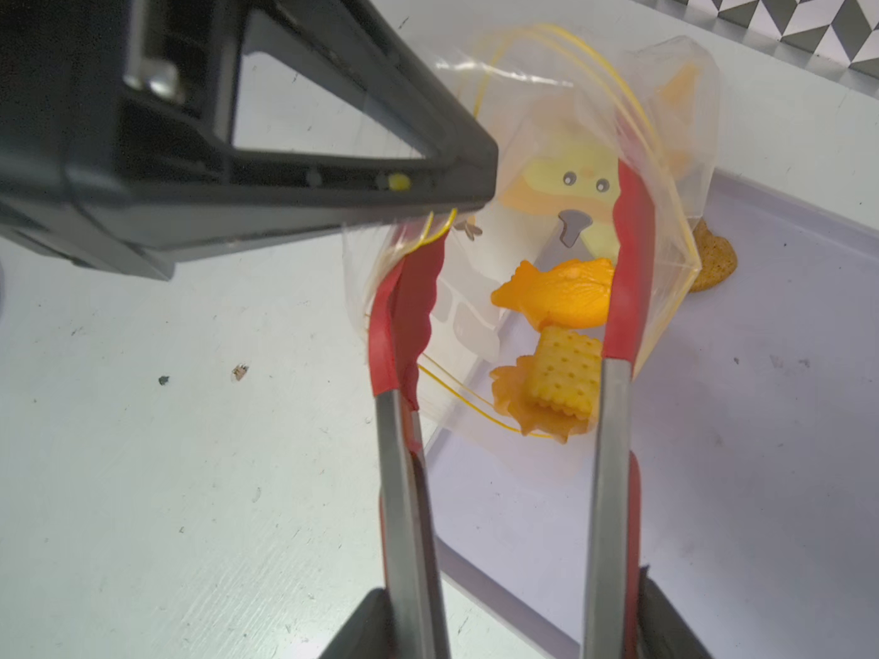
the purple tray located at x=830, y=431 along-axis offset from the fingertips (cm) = 12.9
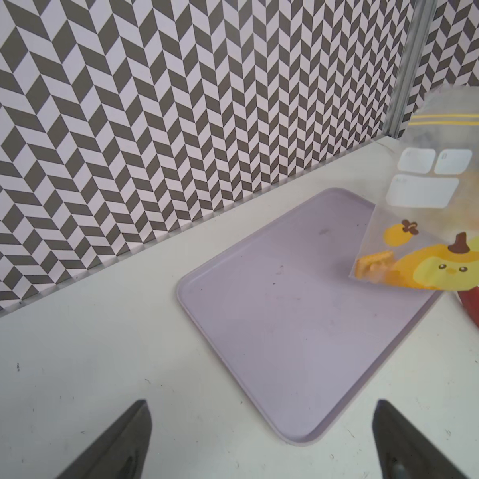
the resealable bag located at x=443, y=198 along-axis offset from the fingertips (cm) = 19.6
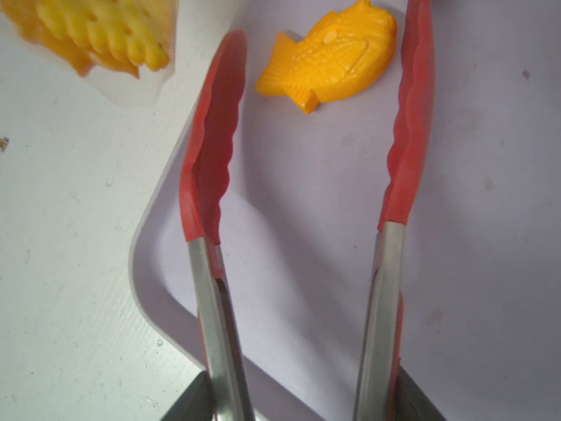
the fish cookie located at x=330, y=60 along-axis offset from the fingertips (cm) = 7.5
